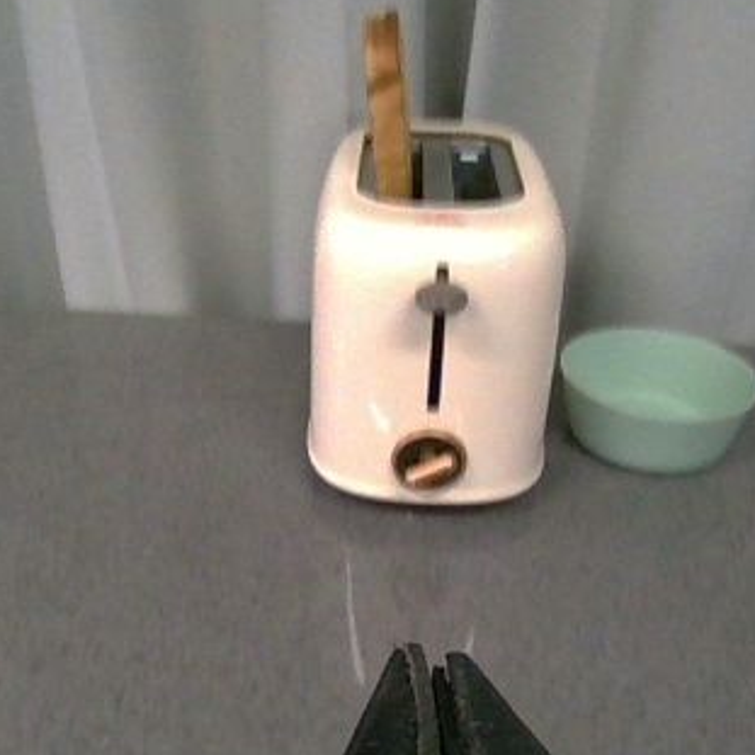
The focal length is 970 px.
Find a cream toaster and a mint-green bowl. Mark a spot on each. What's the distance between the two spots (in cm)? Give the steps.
Cream toaster: at (438, 294), depth ≈ 44.5 cm
Mint-green bowl: at (702, 387), depth ≈ 63.3 cm
Difference in the image plane ≈ 19.5 cm
Depth difference = 63.3 - 44.5 = 18.8 cm
Total distance = √(difference in the image plane² + depth difference²) = √(19.5² + 18.8²) = 27.1 cm
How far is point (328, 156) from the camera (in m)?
0.674
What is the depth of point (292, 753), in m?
0.400
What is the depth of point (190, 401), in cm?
66.1
